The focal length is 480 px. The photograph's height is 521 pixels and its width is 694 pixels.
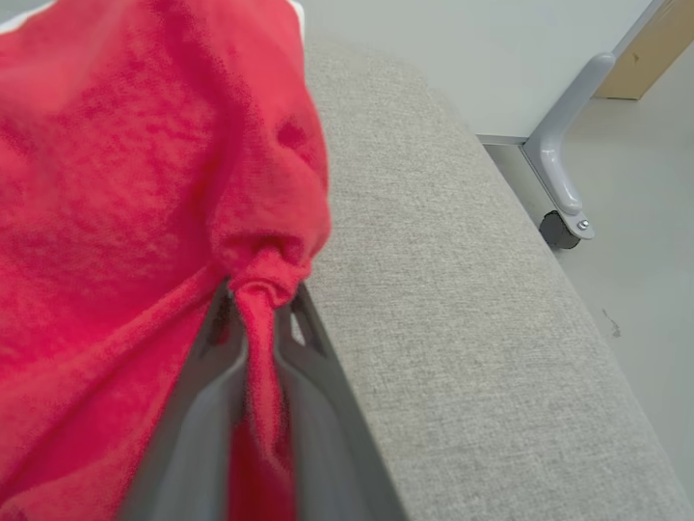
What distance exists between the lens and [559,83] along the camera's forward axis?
0.818 meters

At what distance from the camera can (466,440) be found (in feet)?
0.612

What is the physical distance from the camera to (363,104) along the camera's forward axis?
0.279 m

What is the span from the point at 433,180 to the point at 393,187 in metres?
0.020

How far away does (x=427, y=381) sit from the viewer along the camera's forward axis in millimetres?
194

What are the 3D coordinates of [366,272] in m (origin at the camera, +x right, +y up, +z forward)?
(0.008, -0.005, 0.212)

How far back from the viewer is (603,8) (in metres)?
0.715

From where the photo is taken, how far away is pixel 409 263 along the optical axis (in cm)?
22.2

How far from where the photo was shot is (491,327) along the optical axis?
215 mm

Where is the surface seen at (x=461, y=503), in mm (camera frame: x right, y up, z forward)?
(37, -81, 171)

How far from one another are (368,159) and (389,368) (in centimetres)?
11.2

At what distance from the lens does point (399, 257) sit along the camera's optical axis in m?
0.223

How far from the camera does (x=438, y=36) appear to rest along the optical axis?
0.669 meters

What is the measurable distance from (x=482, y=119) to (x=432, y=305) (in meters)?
0.690

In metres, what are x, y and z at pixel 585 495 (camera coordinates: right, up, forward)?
(0.083, -0.084, 0.190)

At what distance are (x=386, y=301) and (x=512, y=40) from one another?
63.7 centimetres

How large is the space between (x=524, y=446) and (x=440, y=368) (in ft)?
0.127
